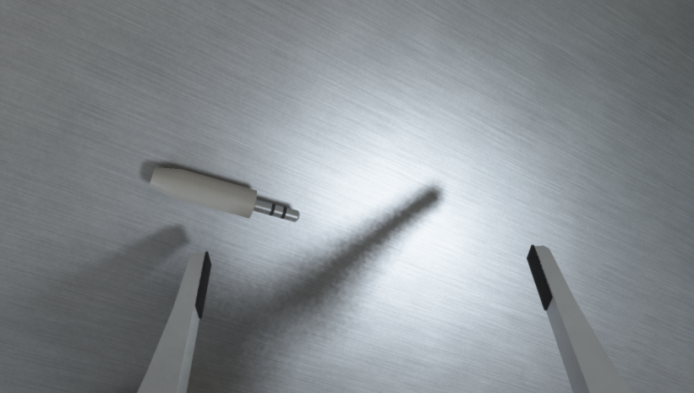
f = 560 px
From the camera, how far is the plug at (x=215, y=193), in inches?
6.0 inches, roughly.
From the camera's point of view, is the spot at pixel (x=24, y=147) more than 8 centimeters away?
Yes.
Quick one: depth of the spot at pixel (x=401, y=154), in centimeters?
17.4 centimeters or so.
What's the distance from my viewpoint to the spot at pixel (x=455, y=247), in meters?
The spot at pixel (x=455, y=247) sits about 0.186 meters away.
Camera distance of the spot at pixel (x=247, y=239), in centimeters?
It's about 16.6 centimeters away.
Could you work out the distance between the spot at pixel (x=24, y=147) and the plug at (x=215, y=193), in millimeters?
Somewhere around 50 millimeters.
